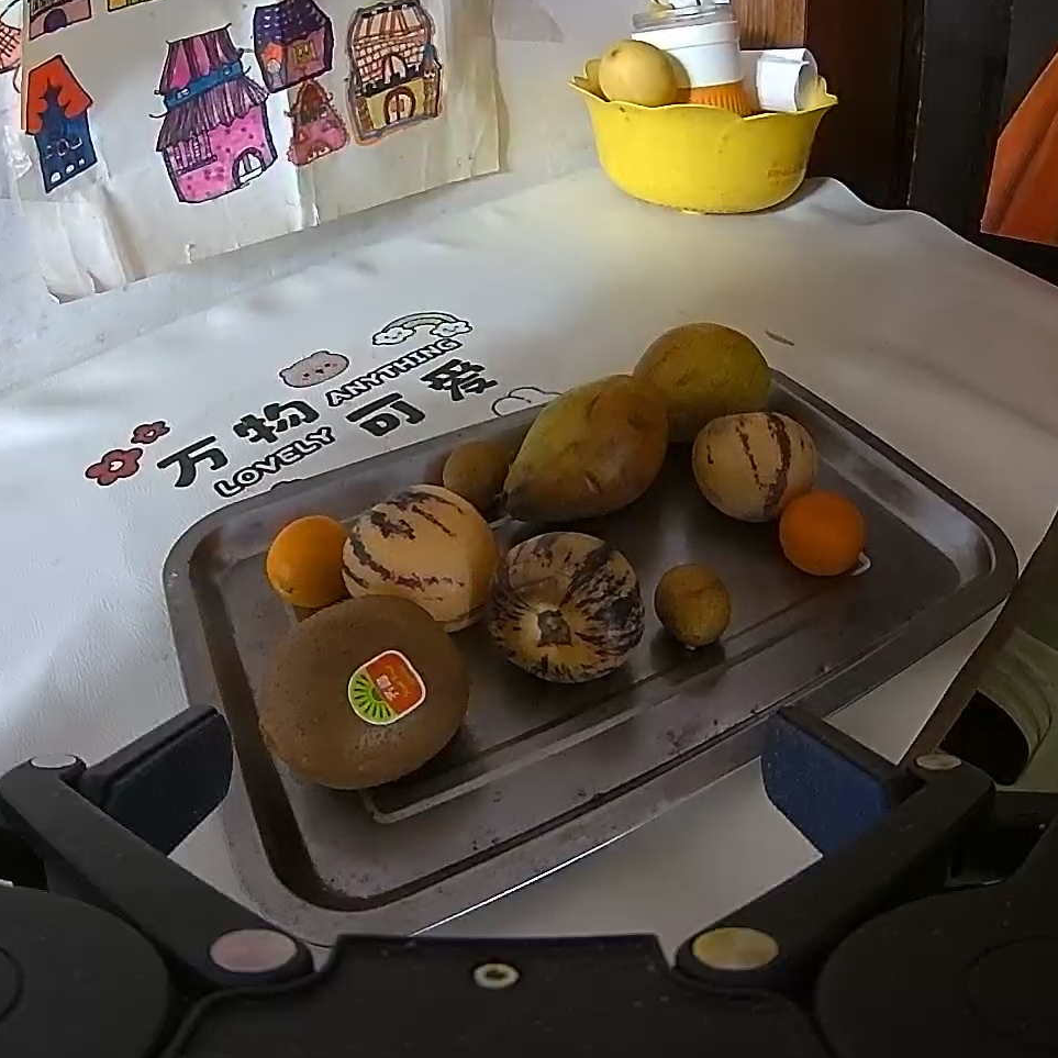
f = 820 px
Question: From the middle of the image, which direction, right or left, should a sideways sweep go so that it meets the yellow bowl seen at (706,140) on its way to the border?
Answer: right

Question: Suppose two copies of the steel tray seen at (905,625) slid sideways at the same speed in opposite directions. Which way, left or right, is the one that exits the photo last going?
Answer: left

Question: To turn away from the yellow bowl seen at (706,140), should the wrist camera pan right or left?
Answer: left

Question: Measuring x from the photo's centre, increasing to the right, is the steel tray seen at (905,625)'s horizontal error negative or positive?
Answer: positive

